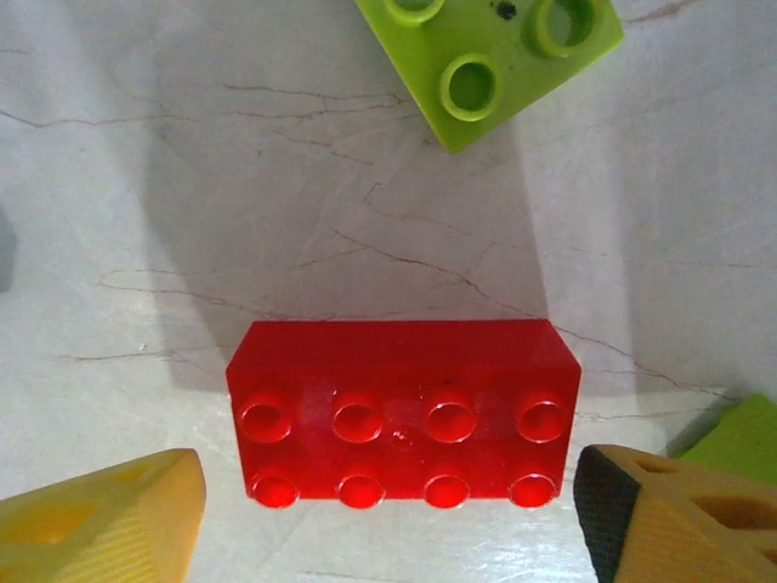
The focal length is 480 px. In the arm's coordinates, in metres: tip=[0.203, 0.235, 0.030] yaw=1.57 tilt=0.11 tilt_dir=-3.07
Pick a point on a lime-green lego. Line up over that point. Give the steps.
Lime-green lego: pixel (474, 60)
Spot straight below the gripper: (390, 473)
Gap right in the picture ~ 0.013 m
Gap up in the picture ~ 0.072 m
Picture right, in the arm's axes = (cos(yaw), sin(yaw)) = (cos(1.57), sin(1.57)) = (0.001, 1.000)
Picture up, in the arm's axes = (-sin(yaw), cos(yaw)) = (-1.000, 0.001)
Move = gap right * picture right + gap up * picture up = 0.013 * (0.001, 1.000) + 0.072 * (-1.000, 0.001) = (-0.072, 0.013) m
Target = tip + move = (0.203, 0.235) + (-0.072, 0.013) = (0.131, 0.248) m
Distance to move = sqrt((-0.072)**2 + 0.013**2) = 0.073 m
Lined up before the move (within 0.02 m)? 0.073 >= 0.02, so no
